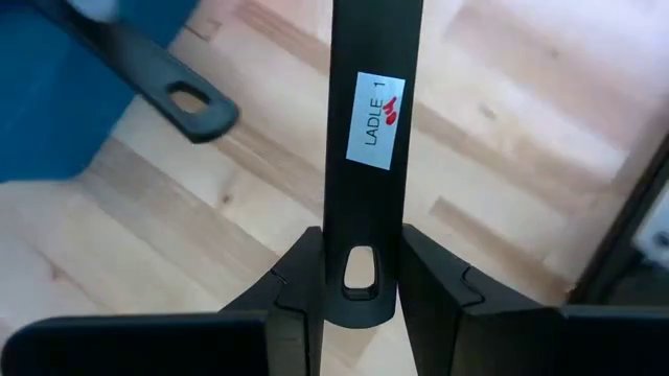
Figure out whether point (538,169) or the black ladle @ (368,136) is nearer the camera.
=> The black ladle @ (368,136).
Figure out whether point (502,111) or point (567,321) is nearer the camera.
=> Point (567,321).
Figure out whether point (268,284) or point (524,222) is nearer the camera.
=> Point (268,284).
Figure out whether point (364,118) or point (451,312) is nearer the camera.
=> Point (451,312).
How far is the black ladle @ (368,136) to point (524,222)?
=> Approximately 16.0 centimeters.
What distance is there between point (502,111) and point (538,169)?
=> Approximately 4.2 centimeters.
